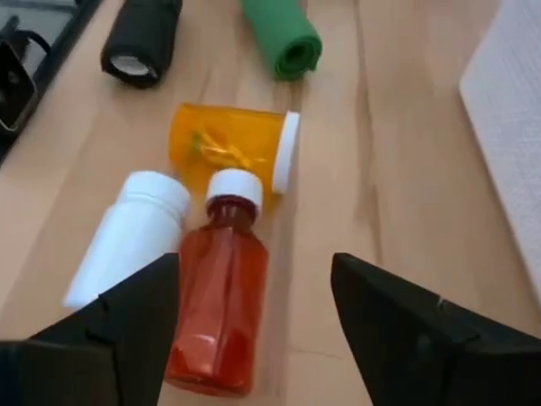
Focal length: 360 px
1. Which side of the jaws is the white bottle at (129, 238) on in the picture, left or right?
left
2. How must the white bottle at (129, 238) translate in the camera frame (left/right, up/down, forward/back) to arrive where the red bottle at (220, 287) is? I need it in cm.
right: 4.0, then down: 2.0, then back: 0.6
